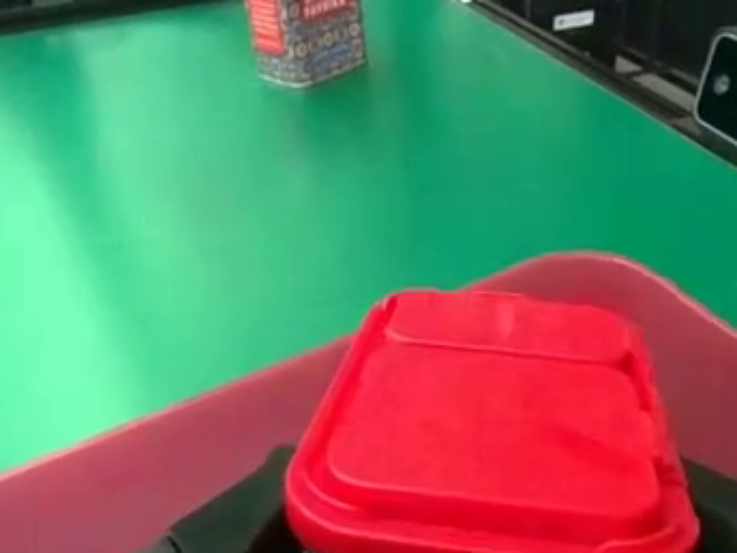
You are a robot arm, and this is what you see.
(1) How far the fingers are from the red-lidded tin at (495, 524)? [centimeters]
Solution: 3.9
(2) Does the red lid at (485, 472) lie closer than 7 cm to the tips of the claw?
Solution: Yep.
